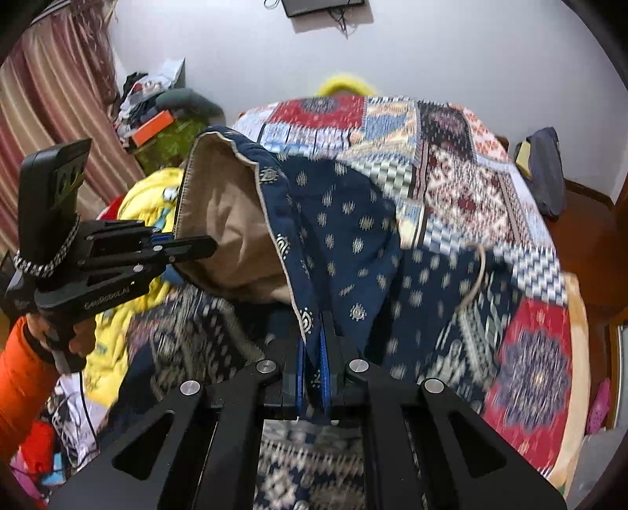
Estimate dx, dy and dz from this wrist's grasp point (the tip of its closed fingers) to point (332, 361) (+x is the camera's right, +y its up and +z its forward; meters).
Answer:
(0.009, -0.002, -0.045)

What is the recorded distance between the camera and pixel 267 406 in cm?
6.5

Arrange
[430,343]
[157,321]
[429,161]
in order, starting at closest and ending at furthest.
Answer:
[430,343], [157,321], [429,161]

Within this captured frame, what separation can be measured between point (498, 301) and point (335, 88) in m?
1.321

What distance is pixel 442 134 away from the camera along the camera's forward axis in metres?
0.419

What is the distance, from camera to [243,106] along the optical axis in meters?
1.326

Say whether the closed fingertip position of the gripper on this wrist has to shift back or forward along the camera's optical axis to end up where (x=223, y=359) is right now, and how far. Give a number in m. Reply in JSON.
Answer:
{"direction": "forward", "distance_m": 0.100}

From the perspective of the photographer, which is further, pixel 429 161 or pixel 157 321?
pixel 429 161

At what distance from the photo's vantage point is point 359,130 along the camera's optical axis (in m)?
0.510

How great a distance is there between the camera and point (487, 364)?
0.166 m

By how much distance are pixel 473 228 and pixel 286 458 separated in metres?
0.391

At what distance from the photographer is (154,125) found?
3.412 ft

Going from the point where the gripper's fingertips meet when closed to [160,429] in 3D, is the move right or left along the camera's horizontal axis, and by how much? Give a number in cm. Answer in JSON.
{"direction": "left", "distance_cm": 4.4}

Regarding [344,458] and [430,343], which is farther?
[430,343]

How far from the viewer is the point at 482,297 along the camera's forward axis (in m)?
0.208

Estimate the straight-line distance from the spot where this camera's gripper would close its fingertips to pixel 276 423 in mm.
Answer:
120

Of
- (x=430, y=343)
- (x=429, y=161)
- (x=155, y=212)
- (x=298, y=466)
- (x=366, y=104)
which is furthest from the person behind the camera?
(x=366, y=104)

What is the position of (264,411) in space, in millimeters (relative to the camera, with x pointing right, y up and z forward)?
(-13, -49, 66)

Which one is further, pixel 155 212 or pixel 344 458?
pixel 155 212

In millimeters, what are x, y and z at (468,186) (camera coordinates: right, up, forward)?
(308, 137, 368)

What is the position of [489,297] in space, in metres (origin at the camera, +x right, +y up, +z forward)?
(0.198, -0.042, 0.204)

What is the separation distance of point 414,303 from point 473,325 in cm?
7.1

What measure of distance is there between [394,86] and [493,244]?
112.4cm

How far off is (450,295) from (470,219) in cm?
18.7

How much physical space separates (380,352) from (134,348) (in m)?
0.337

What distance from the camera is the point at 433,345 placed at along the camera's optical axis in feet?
0.660

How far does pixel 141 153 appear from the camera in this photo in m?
1.251
